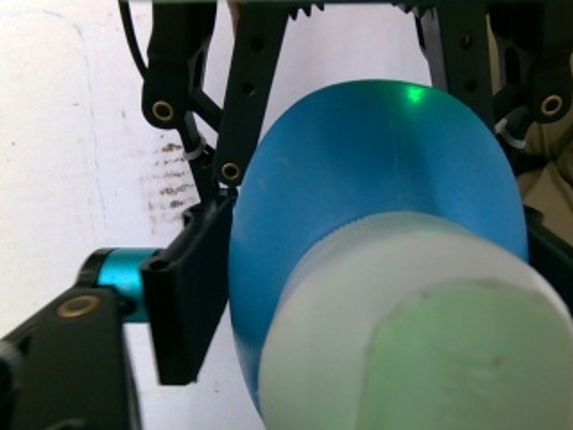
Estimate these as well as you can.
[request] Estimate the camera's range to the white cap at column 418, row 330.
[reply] 0.052 meters
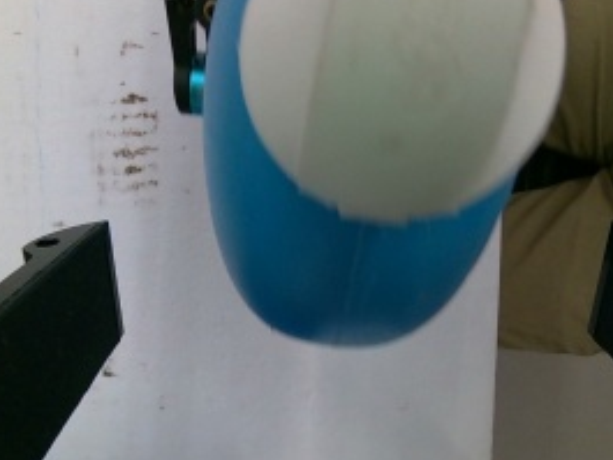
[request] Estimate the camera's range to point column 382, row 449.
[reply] 0.336 meters
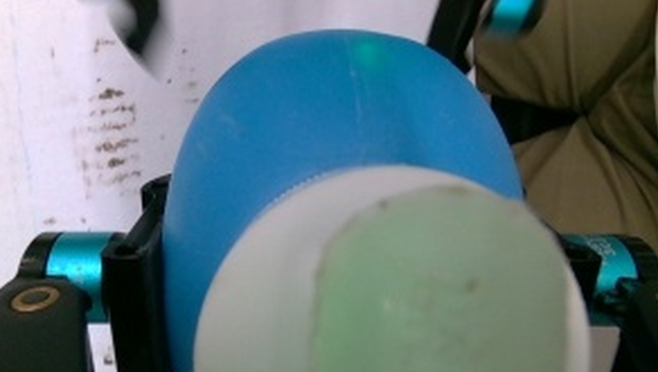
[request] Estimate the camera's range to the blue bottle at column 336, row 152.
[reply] 0.077 meters
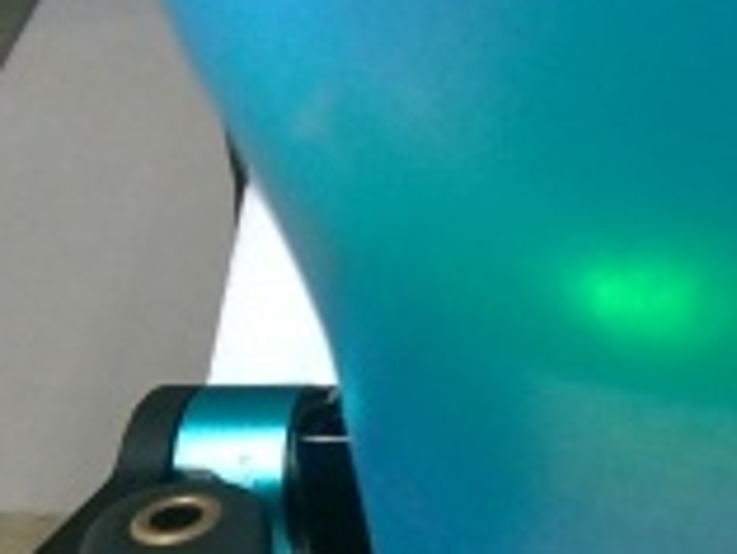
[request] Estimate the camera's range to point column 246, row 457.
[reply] 0.088 meters
